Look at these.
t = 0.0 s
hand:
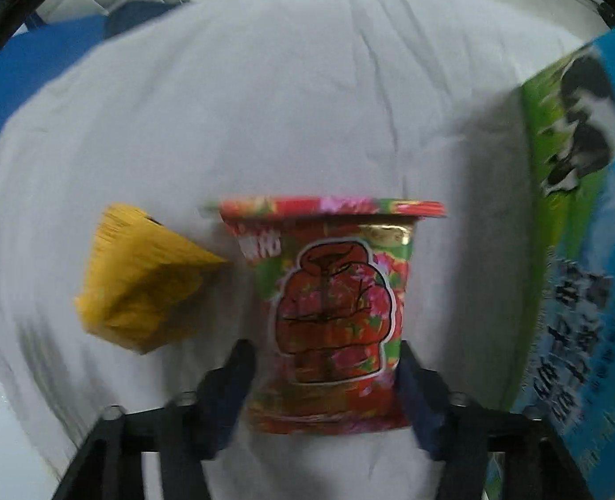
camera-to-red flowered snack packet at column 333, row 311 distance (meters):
0.090
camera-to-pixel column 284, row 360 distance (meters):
0.095
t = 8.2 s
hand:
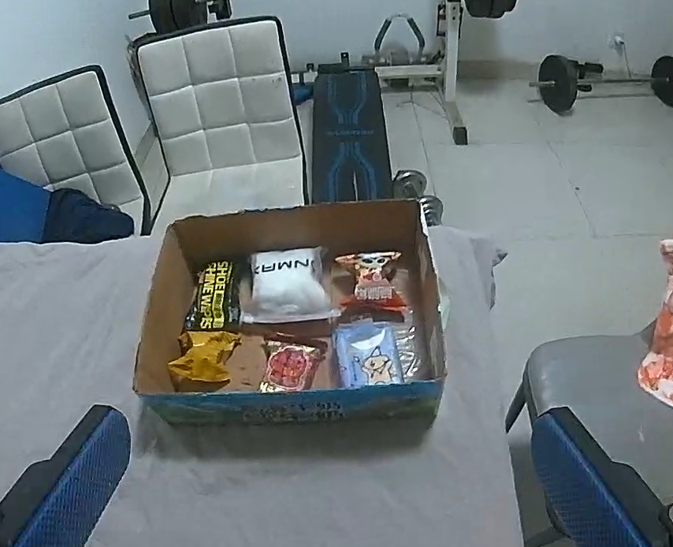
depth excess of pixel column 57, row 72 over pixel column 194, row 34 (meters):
0.307
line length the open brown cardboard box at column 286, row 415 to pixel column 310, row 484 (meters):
0.086
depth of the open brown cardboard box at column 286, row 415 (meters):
0.539
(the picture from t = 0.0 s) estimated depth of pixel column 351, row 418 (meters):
0.097
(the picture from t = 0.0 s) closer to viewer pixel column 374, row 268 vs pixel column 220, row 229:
pixel column 374, row 268
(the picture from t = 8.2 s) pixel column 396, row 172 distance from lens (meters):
1.957
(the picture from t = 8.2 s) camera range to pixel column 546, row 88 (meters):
2.182
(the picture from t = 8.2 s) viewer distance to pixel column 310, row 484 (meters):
0.520
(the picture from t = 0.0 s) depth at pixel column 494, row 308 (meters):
0.123
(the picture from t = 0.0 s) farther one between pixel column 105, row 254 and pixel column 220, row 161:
pixel column 220, row 161
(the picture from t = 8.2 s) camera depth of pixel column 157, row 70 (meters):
1.163
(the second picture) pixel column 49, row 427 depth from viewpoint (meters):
0.577
